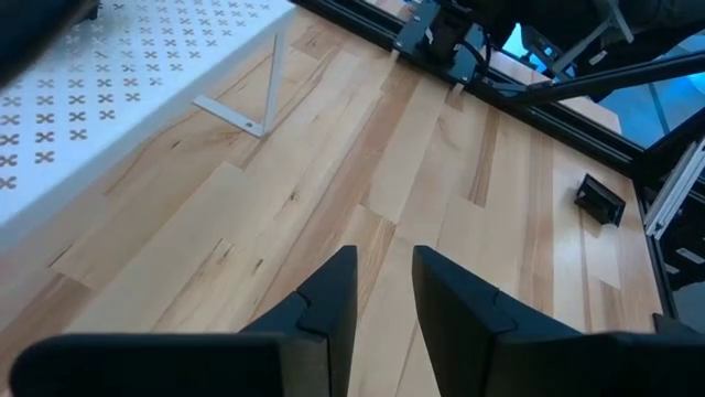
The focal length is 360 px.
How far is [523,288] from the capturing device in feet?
1.175

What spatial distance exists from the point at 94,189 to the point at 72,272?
72 mm

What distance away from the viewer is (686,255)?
0.587m

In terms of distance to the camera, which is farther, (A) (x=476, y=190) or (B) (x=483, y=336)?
(A) (x=476, y=190)

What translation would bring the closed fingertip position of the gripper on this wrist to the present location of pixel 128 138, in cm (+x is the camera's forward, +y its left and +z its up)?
(5.4, 11.5, 4.8)

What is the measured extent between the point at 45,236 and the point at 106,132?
155 mm

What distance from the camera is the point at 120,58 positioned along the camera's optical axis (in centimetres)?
18.4

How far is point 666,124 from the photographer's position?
267.9cm

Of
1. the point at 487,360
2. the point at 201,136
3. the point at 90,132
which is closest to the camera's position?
the point at 487,360

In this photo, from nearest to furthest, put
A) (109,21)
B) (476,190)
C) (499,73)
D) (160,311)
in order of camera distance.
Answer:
(109,21)
(160,311)
(476,190)
(499,73)

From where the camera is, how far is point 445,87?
20.92 inches

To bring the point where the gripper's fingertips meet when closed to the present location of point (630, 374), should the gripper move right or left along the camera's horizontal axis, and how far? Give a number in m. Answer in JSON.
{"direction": "right", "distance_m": 0.018}

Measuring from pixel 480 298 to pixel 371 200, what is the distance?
293 mm

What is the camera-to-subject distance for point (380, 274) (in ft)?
1.040

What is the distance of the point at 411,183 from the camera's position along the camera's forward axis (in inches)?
15.52

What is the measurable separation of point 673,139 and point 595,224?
181 mm

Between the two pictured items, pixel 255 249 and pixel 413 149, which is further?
pixel 413 149

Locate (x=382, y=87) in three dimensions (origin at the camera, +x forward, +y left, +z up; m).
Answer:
(0.483, -0.038, 0.155)

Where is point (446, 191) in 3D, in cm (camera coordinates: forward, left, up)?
(40.5, -10.4, 1.2)

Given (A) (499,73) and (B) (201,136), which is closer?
(B) (201,136)

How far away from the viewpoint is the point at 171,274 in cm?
26.3

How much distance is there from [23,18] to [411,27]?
498mm

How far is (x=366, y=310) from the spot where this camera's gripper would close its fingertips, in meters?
0.197

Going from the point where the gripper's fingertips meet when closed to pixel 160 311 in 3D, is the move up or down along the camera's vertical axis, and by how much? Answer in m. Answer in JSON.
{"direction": "down", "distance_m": 0.057}

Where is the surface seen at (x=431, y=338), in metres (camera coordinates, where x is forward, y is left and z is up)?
(0.089, -0.019, -0.034)

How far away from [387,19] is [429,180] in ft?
1.015

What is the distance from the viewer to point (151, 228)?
0.910 feet
